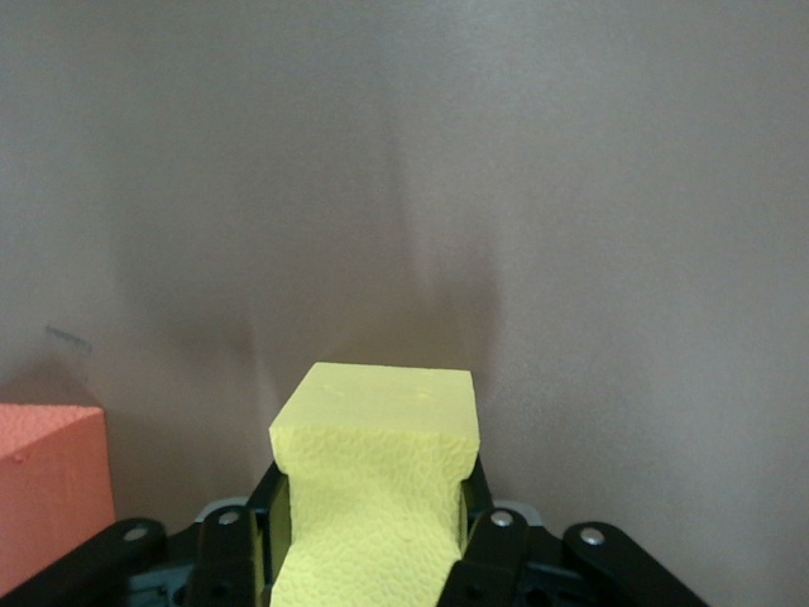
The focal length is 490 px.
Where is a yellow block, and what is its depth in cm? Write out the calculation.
Position in the image: (374, 443)
Opposite edges: (290, 484), (459, 484)
Size in pixels = 459 - 290 = 169 px
Actual size ≈ 4.7 cm
Depth = focal length · actual size / size in pixels = 490 · 4.7 / 169 = 13.6 cm
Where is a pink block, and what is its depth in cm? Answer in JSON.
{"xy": [54, 468], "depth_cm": 17.7}
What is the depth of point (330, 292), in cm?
18.9
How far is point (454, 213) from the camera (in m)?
0.182
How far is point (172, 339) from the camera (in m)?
0.195
